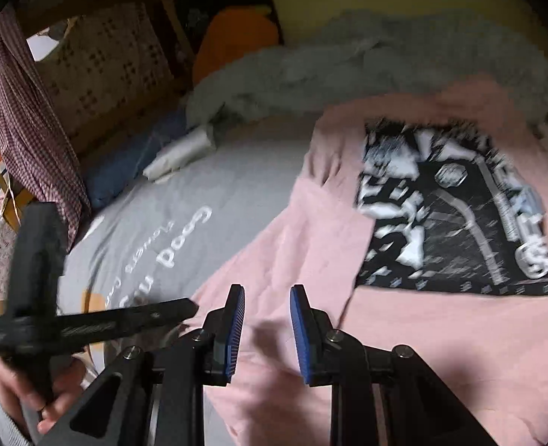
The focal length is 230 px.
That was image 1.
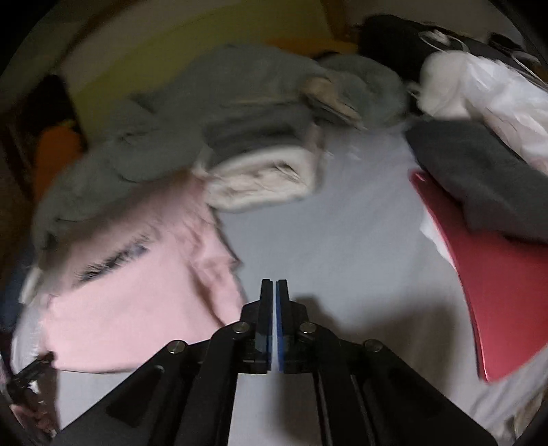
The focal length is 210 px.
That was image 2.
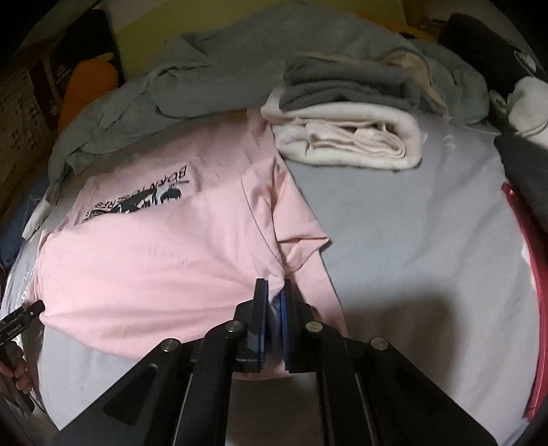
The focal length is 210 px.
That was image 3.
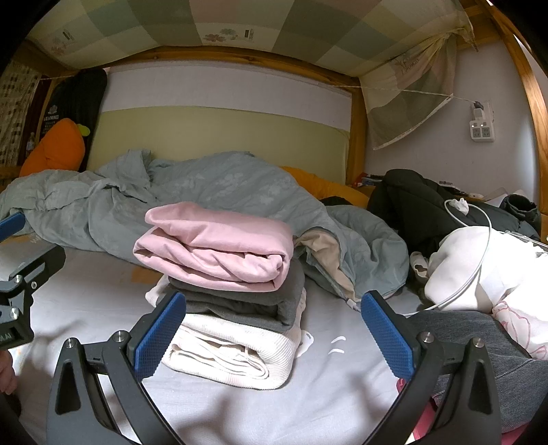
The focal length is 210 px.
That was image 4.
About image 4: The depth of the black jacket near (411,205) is four hundred twenty-four millimetres.
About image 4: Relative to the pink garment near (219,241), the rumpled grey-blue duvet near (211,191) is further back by four hundred eighty-eight millimetres.
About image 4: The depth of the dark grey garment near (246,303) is one hundred eighty millimetres.
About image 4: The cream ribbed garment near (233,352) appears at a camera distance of one hundred seventy-four millimetres.
